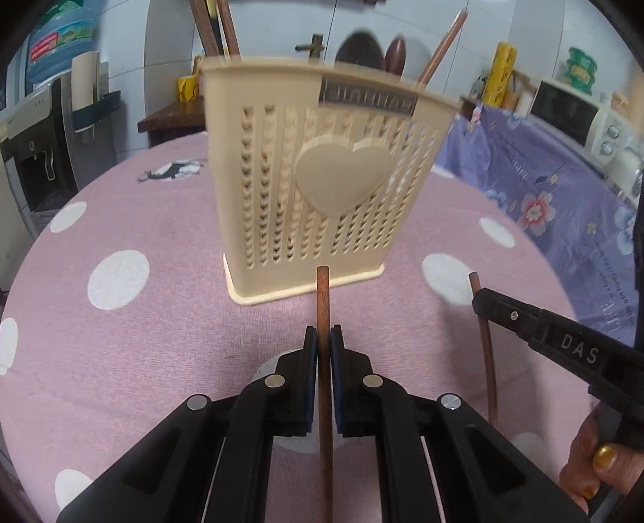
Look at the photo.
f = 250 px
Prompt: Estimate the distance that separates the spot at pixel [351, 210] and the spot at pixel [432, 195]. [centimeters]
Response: Around 26.9 cm.

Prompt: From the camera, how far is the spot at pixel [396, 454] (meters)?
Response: Around 0.044 m.

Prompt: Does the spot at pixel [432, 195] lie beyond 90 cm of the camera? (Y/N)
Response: N.

